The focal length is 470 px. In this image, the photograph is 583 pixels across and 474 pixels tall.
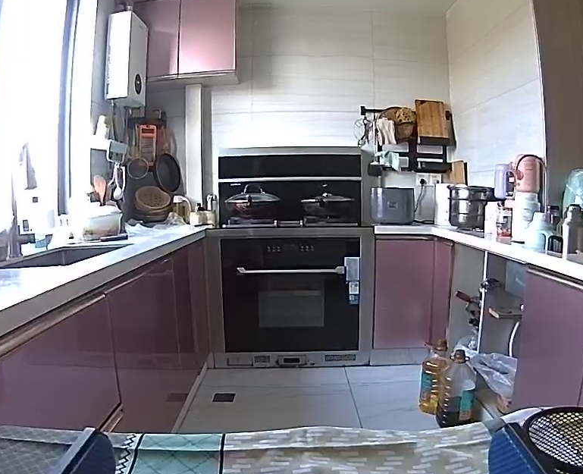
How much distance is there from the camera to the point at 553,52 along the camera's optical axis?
1.700 m

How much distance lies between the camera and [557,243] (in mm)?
1371

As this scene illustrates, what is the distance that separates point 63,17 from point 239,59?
3.619 ft

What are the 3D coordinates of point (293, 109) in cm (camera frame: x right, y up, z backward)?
(1.2, 81.1, -289.3)

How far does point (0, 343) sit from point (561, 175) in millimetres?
2003

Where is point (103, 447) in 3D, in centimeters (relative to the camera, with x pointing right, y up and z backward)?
(-4.5, -4.8, -9.5)

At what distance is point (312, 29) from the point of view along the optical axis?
2.854 metres

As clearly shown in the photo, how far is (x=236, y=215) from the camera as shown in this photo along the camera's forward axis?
101.41 inches

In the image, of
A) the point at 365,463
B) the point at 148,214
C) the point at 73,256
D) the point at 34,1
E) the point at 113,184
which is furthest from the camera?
the point at 148,214

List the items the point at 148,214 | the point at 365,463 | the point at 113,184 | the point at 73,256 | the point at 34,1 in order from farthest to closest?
the point at 148,214 > the point at 113,184 > the point at 34,1 > the point at 73,256 > the point at 365,463

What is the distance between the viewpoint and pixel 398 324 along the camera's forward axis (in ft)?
8.071

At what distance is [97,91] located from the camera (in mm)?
2236

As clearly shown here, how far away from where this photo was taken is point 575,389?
104.5cm

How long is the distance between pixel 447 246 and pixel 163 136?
1.816m

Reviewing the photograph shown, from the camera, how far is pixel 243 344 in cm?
246.4

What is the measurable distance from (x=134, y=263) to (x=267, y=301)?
1.212 meters

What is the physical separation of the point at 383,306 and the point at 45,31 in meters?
2.257

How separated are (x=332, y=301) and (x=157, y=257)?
3.809 ft

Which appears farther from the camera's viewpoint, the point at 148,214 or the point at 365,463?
the point at 148,214

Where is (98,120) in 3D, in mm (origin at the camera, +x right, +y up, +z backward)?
(-1000, 628, -2244)

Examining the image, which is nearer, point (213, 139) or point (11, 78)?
point (11, 78)

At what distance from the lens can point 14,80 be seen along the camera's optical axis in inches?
65.49

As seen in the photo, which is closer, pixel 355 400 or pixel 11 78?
pixel 11 78
